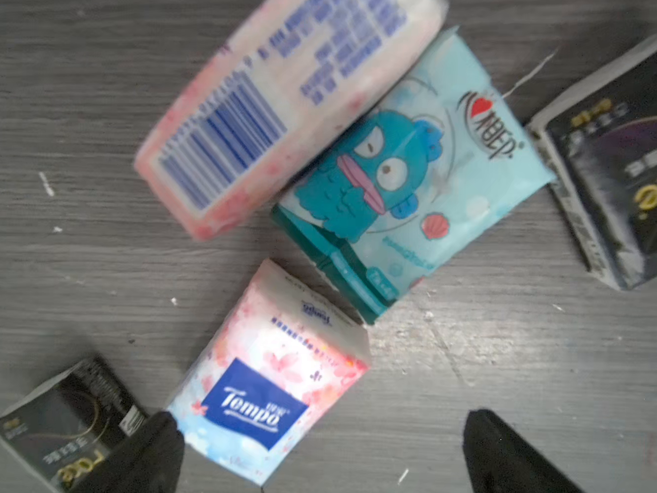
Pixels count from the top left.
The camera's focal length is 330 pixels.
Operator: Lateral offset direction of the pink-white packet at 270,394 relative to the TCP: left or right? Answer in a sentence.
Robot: Aligning the TCP with the pink-white packet at 270,394 requires a shift to the left.
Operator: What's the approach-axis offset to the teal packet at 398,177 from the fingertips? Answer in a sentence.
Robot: Measured along the approach axis, the fingertips are short of the teal packet at 398,177 by 3.3cm.
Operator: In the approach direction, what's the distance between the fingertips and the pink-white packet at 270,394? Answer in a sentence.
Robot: Only counting the approach direction, the pink-white packet at 270,394 is forward of the fingertip plane by 2.4cm.
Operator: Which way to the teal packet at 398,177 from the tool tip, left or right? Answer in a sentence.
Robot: The side of the gripper that the teal packet at 398,177 is on is the right.
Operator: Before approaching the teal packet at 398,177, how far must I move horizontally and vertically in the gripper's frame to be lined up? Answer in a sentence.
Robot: To center the teal packet at 398,177 on the tool axis, the gripper moves 2.5cm right and 6.0cm up.
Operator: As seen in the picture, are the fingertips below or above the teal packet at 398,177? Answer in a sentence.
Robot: The fingertips appear below the teal packet at 398,177 in the picture.
